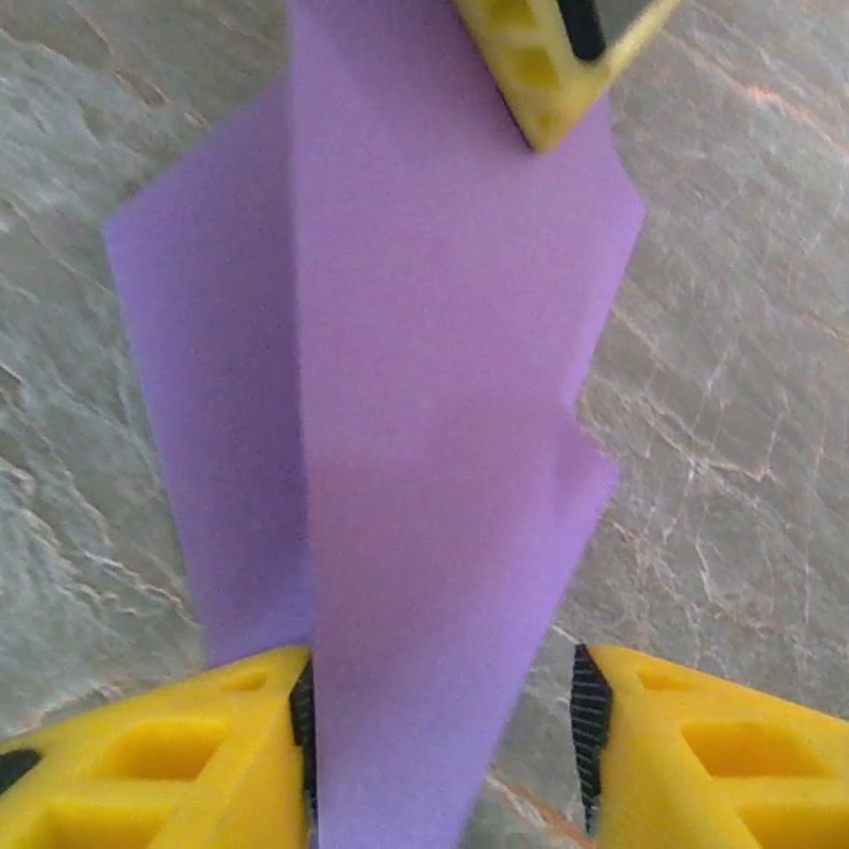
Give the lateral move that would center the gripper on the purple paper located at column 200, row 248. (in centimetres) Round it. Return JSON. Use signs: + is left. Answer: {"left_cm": 5}
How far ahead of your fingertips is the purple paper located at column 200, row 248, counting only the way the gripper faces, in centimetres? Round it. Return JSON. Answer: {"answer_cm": 6}
